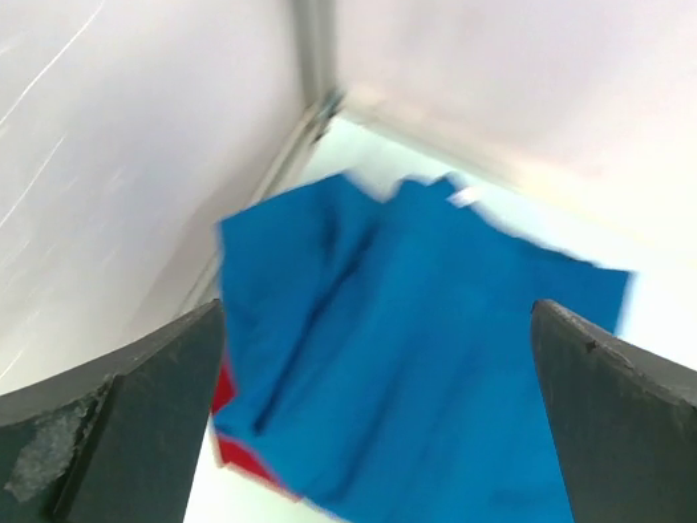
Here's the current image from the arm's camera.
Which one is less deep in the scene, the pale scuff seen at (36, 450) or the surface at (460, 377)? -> the pale scuff seen at (36, 450)
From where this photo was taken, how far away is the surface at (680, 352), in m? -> approx. 0.420 meters
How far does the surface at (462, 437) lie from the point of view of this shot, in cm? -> approx. 32.0 centimeters
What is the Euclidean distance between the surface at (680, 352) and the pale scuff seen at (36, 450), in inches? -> approx. 18.6 inches
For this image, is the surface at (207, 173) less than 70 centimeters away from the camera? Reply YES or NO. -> YES
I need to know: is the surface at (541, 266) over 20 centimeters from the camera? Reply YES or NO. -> YES
